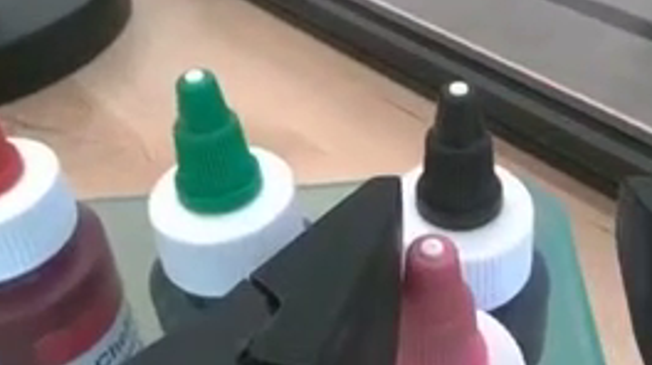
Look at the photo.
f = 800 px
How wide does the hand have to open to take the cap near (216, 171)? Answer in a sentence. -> The real width of the cap near (216, 171) is roughly 1.2 cm.
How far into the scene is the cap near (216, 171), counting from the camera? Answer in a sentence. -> Seen from the camera, the cap near (216, 171) lies at a depth of 14.1 cm.
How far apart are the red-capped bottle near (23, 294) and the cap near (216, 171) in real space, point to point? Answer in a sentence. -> The actual distance between the red-capped bottle near (23, 294) and the cap near (216, 171) is close to 4.8 cm.
